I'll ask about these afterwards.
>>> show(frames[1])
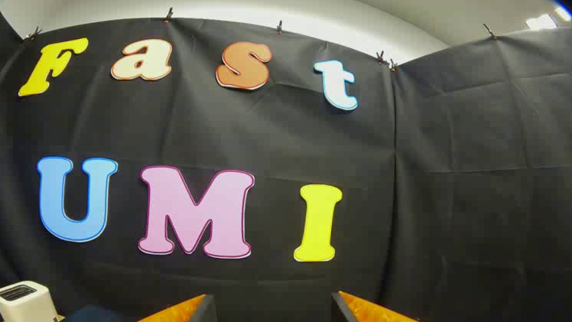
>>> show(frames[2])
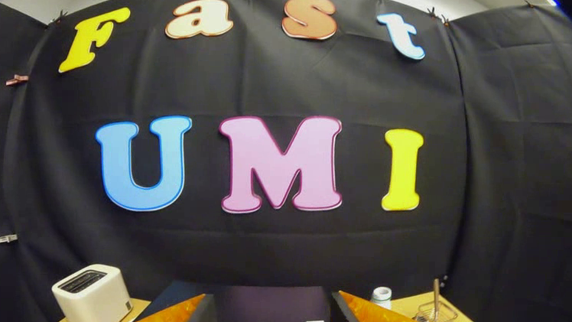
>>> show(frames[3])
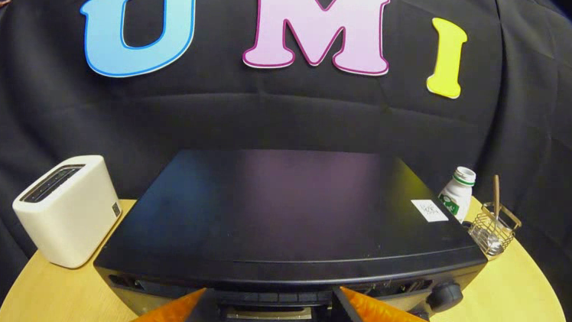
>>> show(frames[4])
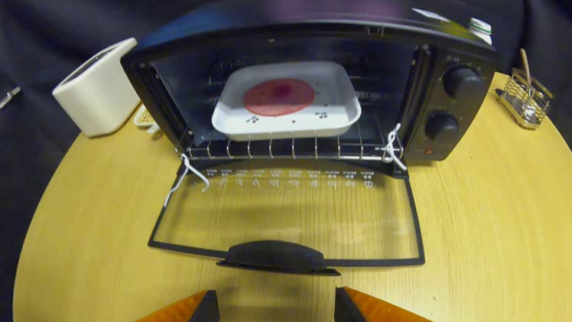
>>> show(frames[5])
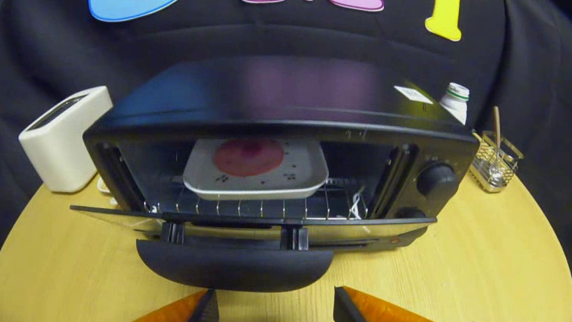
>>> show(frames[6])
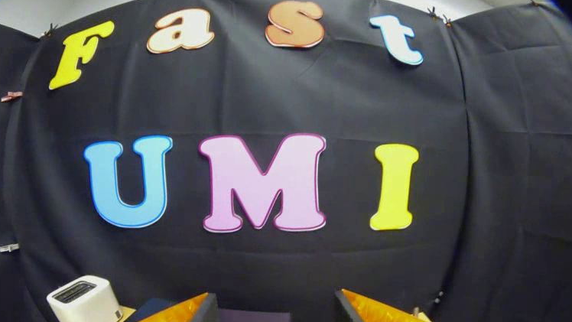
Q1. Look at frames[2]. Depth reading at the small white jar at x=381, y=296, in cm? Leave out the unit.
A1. 40

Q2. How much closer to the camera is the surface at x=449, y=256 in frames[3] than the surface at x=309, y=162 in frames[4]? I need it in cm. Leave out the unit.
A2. 14

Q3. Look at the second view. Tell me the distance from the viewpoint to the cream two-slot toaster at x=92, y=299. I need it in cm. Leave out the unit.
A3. 35

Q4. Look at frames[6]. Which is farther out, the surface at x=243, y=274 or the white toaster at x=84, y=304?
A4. surface at x=243, y=274

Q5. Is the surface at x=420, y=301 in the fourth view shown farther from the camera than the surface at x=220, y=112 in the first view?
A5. no

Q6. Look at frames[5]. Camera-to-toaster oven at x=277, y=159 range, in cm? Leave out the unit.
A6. 28

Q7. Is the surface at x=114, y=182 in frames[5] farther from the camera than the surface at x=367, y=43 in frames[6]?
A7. no

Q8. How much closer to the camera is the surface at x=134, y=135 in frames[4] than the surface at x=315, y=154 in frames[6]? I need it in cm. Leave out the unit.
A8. 38

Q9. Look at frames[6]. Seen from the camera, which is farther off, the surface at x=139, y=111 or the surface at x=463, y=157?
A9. surface at x=463, y=157

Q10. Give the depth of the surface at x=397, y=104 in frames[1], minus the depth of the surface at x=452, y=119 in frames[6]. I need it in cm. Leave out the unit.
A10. 26

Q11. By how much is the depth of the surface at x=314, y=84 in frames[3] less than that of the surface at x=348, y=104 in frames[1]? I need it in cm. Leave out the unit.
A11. 40

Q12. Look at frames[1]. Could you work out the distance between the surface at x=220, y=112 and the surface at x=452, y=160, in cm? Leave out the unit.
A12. 85

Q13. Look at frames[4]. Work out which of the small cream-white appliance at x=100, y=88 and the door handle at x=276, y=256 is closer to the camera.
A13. door handle

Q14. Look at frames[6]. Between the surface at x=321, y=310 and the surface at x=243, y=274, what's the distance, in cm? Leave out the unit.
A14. 34

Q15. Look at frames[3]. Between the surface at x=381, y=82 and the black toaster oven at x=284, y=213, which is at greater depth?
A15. surface at x=381, y=82

